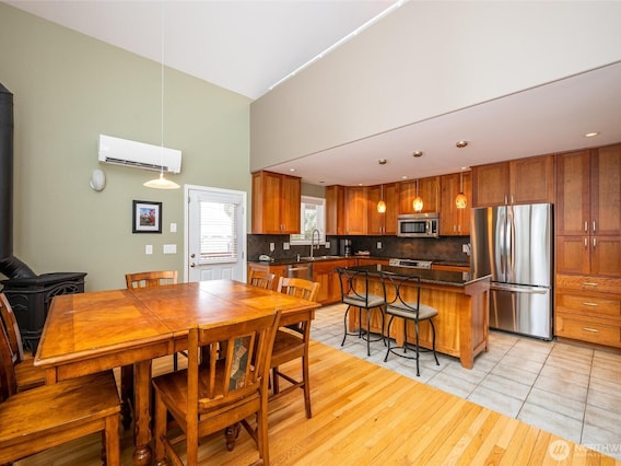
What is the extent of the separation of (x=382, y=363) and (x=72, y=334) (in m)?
2.69

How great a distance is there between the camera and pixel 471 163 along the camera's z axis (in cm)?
431

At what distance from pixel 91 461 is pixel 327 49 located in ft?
15.2

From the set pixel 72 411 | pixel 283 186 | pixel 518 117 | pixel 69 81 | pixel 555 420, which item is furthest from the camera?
pixel 283 186

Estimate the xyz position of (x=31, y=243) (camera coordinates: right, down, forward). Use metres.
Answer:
(-3.08, 0.11, 3.01)

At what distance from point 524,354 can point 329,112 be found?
11.9 feet

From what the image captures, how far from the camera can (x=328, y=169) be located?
15.5 feet

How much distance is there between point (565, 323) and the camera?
3.67 m

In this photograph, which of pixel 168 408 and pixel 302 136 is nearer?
pixel 168 408

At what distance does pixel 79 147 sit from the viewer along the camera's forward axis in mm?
3296

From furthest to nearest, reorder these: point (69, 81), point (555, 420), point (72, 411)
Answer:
point (69, 81) > point (555, 420) > point (72, 411)

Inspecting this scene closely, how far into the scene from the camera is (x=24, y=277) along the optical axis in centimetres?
271

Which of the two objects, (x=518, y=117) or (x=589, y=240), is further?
(x=589, y=240)

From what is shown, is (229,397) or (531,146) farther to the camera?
(531,146)

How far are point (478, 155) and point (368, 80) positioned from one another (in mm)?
1912

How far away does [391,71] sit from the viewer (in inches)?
115

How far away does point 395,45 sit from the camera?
288 cm

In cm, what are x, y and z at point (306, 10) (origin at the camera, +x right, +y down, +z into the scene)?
(-5, -245, 315)

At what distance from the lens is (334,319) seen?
15.1ft

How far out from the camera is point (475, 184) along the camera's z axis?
4.46 meters

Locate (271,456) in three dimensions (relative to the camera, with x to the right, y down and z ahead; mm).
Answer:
(-241, 1358, 1726)

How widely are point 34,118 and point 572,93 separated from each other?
5127 mm

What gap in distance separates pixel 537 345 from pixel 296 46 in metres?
4.85
